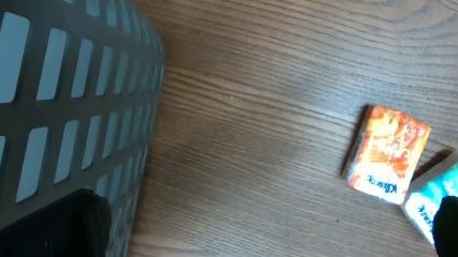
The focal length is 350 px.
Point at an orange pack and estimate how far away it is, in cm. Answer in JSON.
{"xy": [392, 135], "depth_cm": 30.5}
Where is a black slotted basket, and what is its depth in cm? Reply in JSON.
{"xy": [44, 70], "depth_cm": 12.1}
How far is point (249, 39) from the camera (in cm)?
33.6
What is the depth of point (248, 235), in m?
0.335
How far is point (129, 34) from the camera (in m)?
0.211
